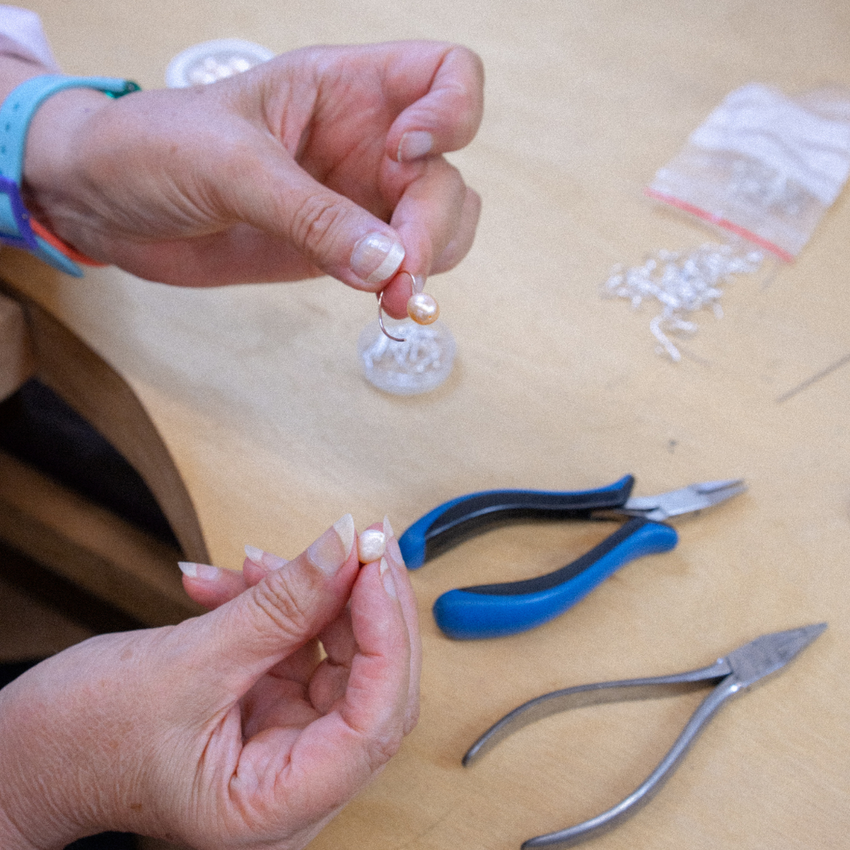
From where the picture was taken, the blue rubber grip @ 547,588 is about 15 in away.
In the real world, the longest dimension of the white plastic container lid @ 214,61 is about 2 in.
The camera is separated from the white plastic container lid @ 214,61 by 21 in.
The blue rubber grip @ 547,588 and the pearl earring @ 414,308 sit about 4 in from each other.
